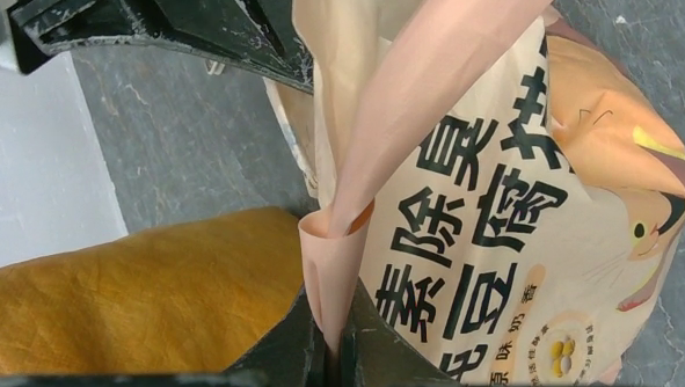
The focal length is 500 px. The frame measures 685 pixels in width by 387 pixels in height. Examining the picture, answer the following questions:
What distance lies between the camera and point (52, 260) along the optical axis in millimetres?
188

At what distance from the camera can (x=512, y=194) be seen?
0.486 feet

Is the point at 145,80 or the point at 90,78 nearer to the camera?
the point at 145,80

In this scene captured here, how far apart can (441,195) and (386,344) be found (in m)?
0.06

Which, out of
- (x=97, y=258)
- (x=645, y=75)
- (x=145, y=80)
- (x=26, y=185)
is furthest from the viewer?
(x=26, y=185)

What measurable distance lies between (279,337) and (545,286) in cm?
10.4

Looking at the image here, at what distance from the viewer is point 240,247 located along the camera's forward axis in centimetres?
25.7

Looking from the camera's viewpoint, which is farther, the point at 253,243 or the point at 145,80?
the point at 145,80

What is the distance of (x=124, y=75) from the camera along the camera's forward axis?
55.4 cm

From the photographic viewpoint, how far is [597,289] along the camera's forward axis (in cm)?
17.4

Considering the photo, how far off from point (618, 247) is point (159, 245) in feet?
0.61

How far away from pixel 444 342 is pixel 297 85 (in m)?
0.11

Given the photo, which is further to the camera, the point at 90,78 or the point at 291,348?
the point at 90,78

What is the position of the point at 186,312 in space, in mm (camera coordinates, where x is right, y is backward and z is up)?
(-62, -195, -47)

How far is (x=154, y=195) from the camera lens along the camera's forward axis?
0.58 metres

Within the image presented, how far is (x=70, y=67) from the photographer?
0.62 m

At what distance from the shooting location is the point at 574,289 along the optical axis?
16.8 cm

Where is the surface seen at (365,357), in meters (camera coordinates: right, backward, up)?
(0.004, -0.084, -0.028)

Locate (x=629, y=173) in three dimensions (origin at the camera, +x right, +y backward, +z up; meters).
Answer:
(0.104, -0.181, 0.007)

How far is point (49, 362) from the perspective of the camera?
0.500 feet

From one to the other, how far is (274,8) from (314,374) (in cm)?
13.6

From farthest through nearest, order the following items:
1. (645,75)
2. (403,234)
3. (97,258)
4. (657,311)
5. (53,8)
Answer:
(657,311) → (645,75) → (97,258) → (53,8) → (403,234)

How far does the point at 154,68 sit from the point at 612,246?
472 millimetres
